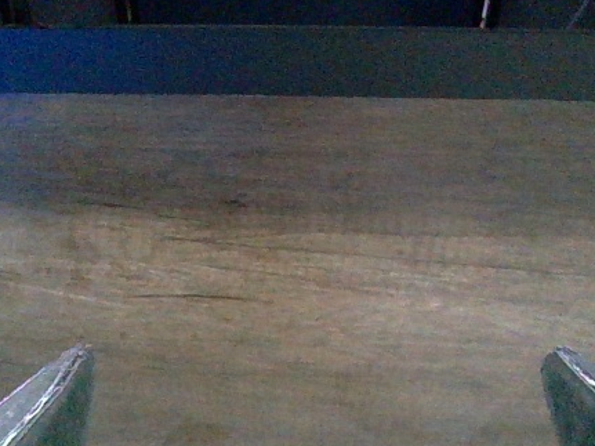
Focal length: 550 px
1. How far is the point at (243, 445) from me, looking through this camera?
It's 12.8 inches away.
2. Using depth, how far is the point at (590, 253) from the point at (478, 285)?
It comes to 2.1 inches.
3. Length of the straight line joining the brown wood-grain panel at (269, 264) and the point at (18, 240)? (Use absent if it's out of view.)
I get 5.0 inches.
